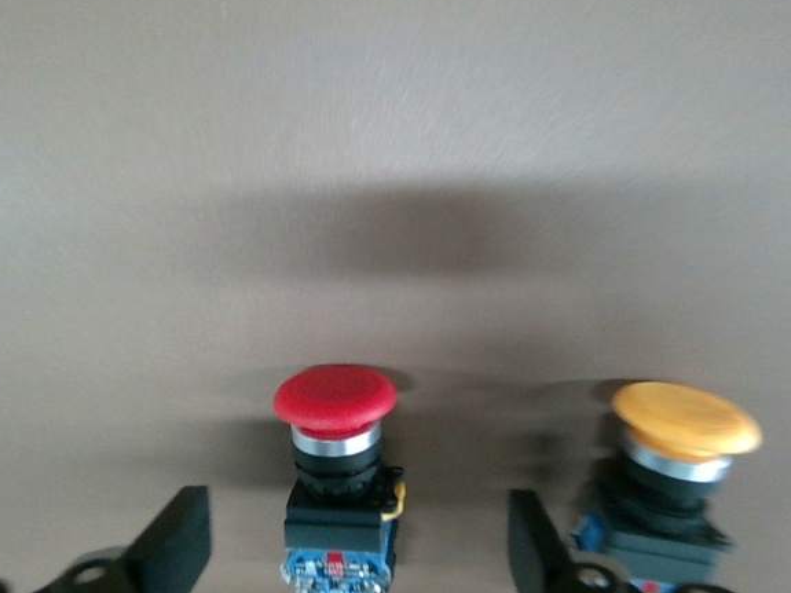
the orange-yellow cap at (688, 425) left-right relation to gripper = right
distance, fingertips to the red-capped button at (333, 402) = 1.3in
